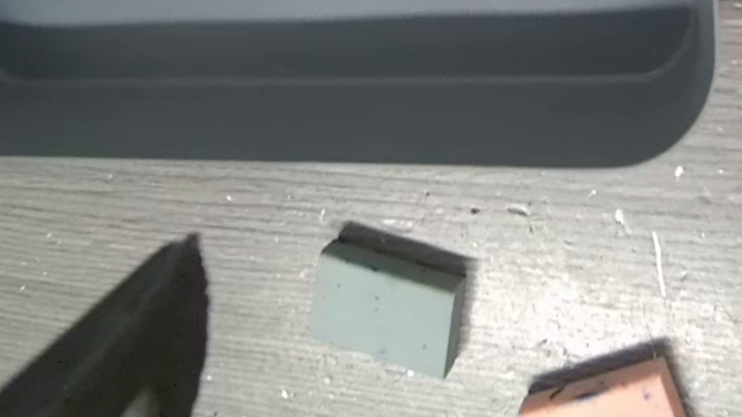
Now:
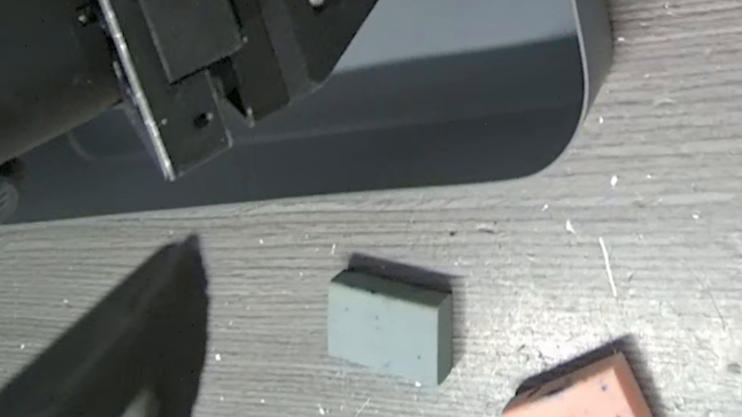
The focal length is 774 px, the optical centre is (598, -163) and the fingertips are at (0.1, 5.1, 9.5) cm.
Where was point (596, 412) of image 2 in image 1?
out of view
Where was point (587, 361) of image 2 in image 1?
[623, 363]
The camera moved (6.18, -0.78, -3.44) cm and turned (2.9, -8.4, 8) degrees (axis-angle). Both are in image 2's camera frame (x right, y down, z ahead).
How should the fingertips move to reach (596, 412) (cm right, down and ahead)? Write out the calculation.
In image 1: out of view, so can't triangulate
Estimated depth ~ 23.4 cm
Right of the camera ~ 0.0 cm
Down from the camera ~ 16.3 cm
From the fingertips = (right, down, depth) - fingertips = (0.0, 16.3, 23.4) - (0.1, 5.1, 9.5) = (-0.1, 11.2, 13.9) cm
If I closed now, would that point be between the fingertips? no
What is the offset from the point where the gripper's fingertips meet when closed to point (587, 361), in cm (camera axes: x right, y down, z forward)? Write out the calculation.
In image 1: (623, 363)
Lens distortion: small
Corrected for the turn = (623, 363) rotated by (-2.9, 8.4, -8) degrees = (822, 418)
Shift in x = 822 - 587 = 235 px
Pixels from centre = 822 - 598 = 224 px
Depth = (focal length * move right - pixels from centre * move ahead) / shift = (774 * 6.18 - 224 * (-3.44)) / 235 = (4783.32 - (-770.56)) / 235 = 5553.88 / 235 = 23.6 cm
Right of the camera ~ -0.3 cm
Down from the camera ~ 14.9 cm
From the fingertips = (right, down, depth) - fingertips = (-0.3, 14.9, 23.6) - (0.1, 5.1, 9.5) = (-0.4, 9.8, 14.1) cm
If I closed now, would that point be between the fingertips? no
